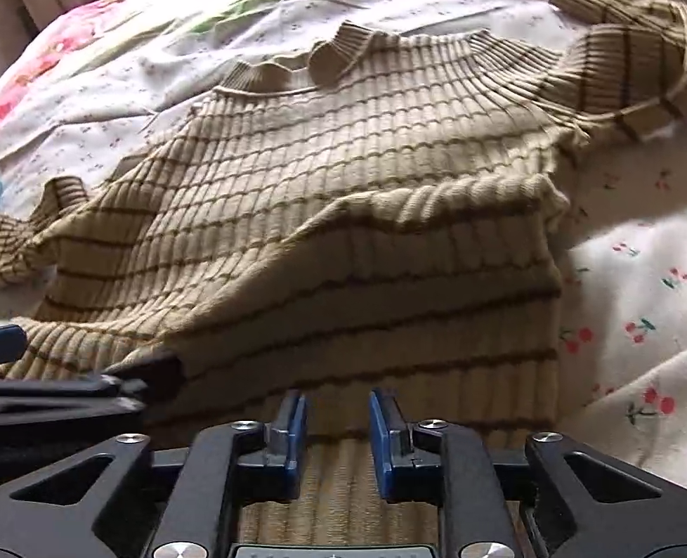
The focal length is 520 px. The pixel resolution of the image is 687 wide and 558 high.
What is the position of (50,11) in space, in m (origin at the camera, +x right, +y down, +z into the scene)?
(-1.371, -1.255, 1.946)

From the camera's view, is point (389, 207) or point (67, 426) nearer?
point (67, 426)

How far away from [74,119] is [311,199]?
43.0 cm

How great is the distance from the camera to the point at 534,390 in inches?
7.48

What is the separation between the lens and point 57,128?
563mm

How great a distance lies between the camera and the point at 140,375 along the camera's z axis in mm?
173

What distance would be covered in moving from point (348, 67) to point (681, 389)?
1.185ft

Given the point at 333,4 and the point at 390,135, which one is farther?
the point at 333,4

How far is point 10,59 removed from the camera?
6.466 feet

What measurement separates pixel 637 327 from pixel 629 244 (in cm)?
5.1

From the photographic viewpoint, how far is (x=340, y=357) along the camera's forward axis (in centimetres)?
21.8

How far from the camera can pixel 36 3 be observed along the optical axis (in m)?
1.915

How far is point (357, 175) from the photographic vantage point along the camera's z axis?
12.37 inches

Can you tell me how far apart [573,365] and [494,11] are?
36.7cm

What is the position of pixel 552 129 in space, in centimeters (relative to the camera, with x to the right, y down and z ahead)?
(12.2, -8.7, 27.9)

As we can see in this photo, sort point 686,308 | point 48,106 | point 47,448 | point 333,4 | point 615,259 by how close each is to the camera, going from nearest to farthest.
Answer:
point 47,448
point 686,308
point 615,259
point 333,4
point 48,106

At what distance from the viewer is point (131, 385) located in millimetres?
161

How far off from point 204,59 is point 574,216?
1.513 ft

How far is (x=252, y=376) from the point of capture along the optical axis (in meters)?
0.221

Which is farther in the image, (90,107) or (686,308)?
(90,107)

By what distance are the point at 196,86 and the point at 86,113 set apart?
0.167 metres

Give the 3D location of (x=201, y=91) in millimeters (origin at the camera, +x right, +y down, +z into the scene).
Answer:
(-150, -199, 518)

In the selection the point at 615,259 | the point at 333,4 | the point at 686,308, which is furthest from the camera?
the point at 333,4
